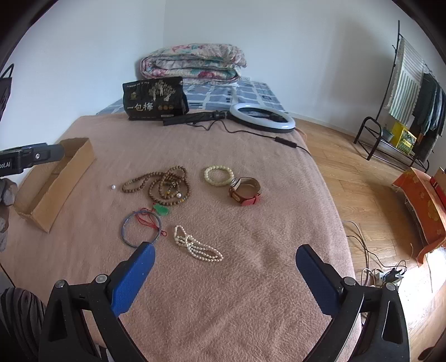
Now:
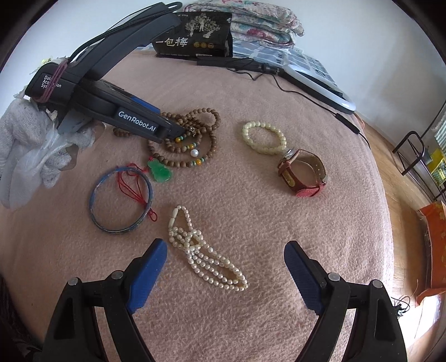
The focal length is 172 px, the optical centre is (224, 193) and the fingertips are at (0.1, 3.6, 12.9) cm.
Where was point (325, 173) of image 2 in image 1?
[260, 187]
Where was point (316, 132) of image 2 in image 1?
[256, 160]
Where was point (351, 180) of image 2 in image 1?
[286, 185]
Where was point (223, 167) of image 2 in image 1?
[197, 200]
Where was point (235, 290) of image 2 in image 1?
[217, 261]
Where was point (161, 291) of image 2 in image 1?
[177, 270]
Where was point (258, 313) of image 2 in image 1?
[233, 272]
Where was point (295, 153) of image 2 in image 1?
[237, 181]
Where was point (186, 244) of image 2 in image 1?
[185, 243]
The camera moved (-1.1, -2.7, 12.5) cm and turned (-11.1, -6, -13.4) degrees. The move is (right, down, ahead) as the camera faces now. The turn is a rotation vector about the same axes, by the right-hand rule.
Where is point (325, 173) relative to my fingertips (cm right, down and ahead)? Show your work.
Same point in image 1: (260, 187)
Lens distortion: too large to triangulate
Depth by eye ~ 17.3 cm
Right of the camera ~ 11.6 cm
Down from the camera ~ -2.3 cm
Offset = (right, down, depth) - fingertips = (11.6, -2.3, 17.3) - (0.1, 3.6, 12.9) = (11.5, -5.9, 4.4) cm
If I closed now, would that point be between the fingertips? no
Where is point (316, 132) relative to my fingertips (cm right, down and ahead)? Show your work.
Same point in image 1: (256, 160)
Lens distortion: too large to triangulate
Depth by eye ~ 24.2 cm
Right of the camera ~ 15.2 cm
Down from the camera ~ -10.1 cm
Offset = (right, down, depth) - fingertips = (15.2, -10.1, 24.2) - (0.1, 3.6, 12.9) = (15.1, -13.7, 11.3) cm
If I closed now, would that point be between the fingertips? no
